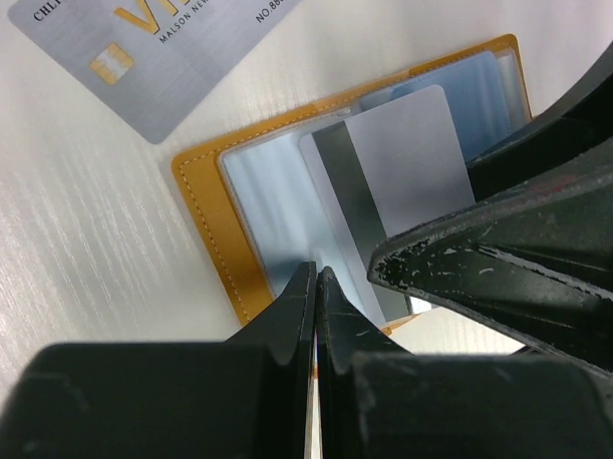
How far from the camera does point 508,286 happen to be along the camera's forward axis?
0.118 meters

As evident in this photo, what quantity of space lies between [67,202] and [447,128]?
135mm

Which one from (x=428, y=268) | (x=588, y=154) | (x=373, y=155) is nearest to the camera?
(x=588, y=154)

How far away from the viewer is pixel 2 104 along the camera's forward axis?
114 millimetres

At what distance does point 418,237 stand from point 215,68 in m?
0.089

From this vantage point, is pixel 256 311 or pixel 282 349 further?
pixel 256 311

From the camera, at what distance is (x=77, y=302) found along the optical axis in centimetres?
12.9

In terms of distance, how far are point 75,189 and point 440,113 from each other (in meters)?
0.130

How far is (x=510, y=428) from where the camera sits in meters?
0.030

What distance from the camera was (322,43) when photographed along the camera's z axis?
0.487ft

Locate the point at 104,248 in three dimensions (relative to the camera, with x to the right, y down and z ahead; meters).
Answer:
(-0.067, 0.006, 0.129)

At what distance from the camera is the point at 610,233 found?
10.4 cm

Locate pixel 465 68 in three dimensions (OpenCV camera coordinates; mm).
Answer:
(69, -70, 169)

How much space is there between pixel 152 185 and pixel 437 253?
0.096 meters

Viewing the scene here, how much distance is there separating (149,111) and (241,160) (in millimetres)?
34

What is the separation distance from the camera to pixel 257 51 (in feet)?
0.459

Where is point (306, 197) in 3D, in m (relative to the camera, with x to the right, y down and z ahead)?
(0.000, -0.012, 0.153)

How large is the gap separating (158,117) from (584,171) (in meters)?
0.126

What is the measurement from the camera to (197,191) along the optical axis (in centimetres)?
13.8

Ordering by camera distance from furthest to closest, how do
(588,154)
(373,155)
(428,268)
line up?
(373,155) → (428,268) → (588,154)

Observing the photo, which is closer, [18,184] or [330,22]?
[18,184]

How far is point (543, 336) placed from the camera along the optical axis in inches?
4.54

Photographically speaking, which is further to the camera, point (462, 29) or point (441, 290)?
point (462, 29)
